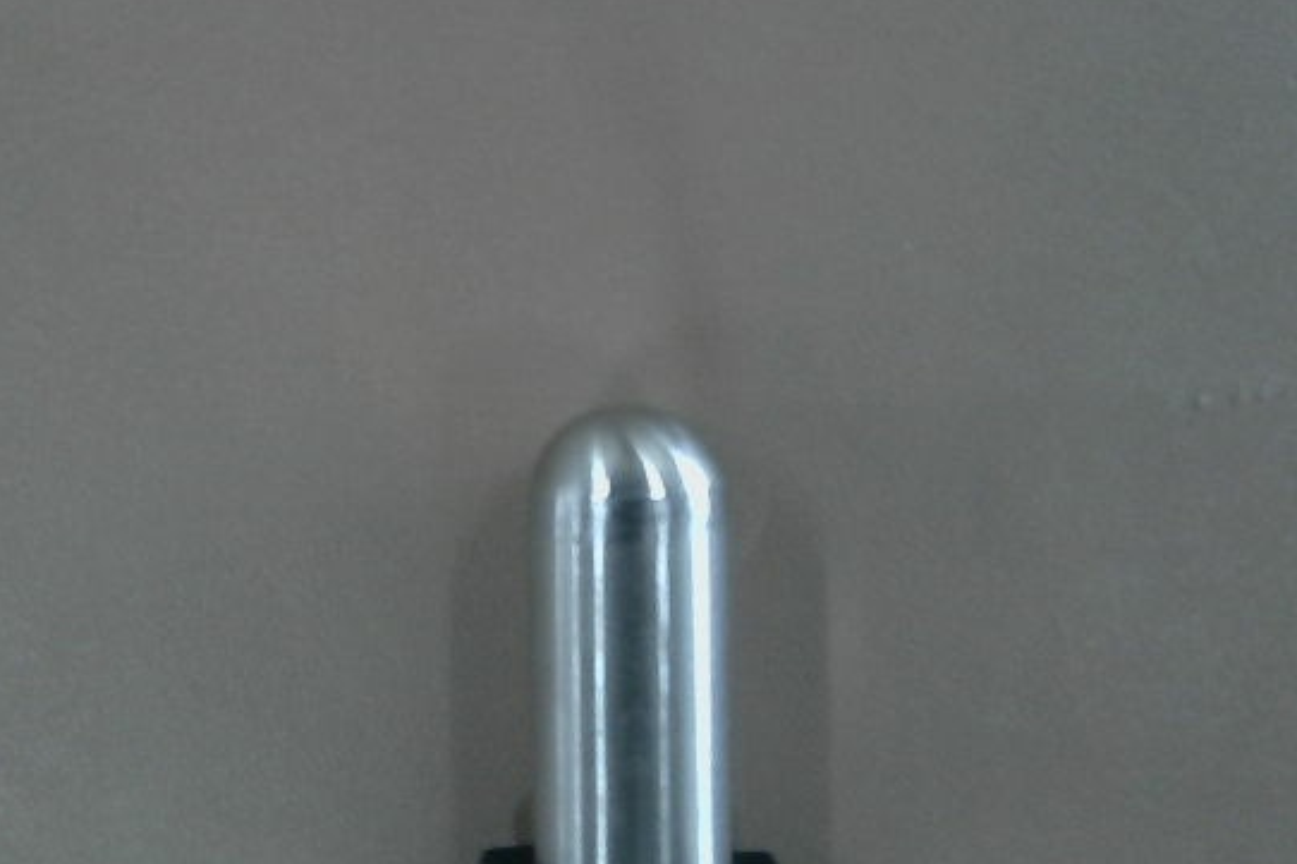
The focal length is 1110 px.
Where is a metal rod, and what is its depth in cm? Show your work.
Pixel: (632, 807)
Edges: (537, 648), (724, 646)
Span in the image = sqrt((724 - 537)**2 + (648 - 646)**2) = 187 px
Physical span ~ 2.4 cm
Distance from the camera = focal length * physical span / span in the image = 1110 * 2.4 / 187 = 14.2 cm
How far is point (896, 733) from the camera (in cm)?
15.5
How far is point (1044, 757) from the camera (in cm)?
15.6
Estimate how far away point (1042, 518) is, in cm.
15.2
